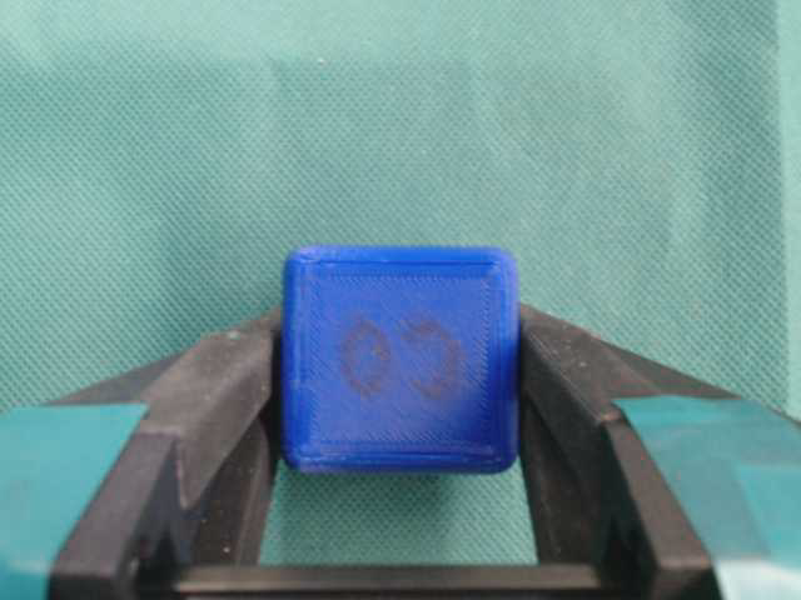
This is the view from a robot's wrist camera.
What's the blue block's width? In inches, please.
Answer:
About 1.5 in, judging by the image.
